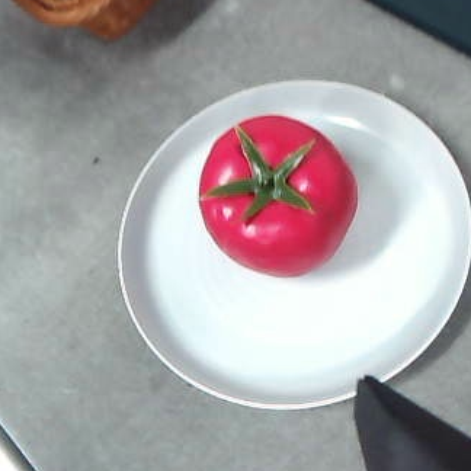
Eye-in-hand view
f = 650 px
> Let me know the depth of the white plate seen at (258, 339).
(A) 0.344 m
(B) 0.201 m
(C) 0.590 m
(A)
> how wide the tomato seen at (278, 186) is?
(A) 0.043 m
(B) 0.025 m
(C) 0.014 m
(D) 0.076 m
(D)
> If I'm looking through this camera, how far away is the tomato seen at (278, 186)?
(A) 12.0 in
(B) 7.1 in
(A)
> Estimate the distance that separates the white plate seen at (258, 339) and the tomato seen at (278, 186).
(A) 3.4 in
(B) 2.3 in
(A)
